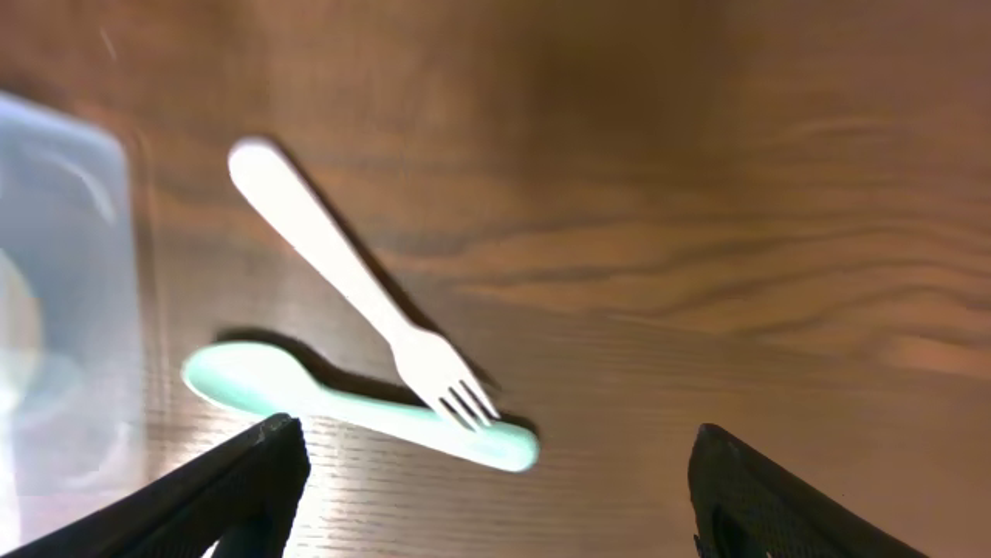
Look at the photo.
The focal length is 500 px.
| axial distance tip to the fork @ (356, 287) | 0.129 m |
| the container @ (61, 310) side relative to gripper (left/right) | left |
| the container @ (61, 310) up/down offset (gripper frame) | down by 0.030 m |
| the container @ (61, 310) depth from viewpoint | 0.212 m |
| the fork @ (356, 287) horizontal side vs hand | left |
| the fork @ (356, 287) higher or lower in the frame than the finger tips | higher |
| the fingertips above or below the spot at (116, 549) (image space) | above |
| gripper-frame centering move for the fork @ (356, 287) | left by 0.060 m / down by 0.026 m |
